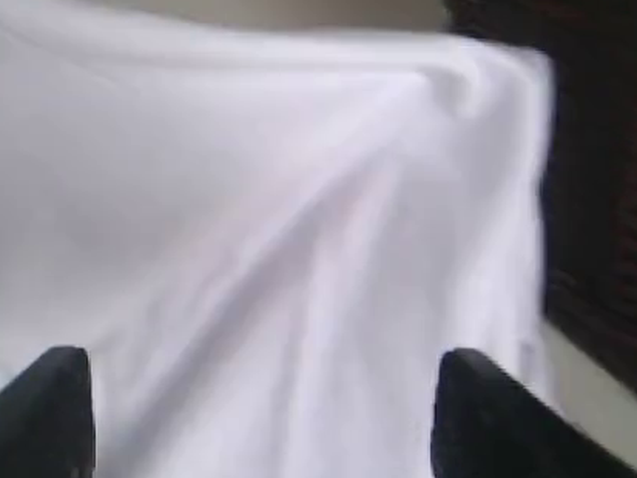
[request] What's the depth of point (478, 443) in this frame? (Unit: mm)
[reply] 103 mm
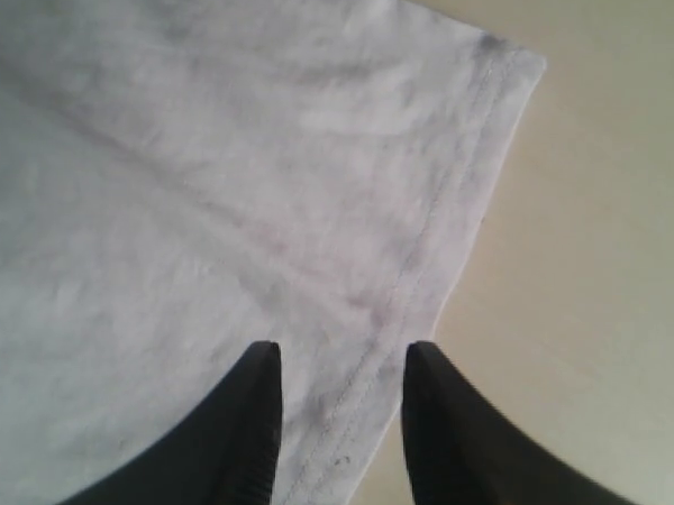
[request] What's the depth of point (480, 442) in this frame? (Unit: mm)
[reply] 80 mm
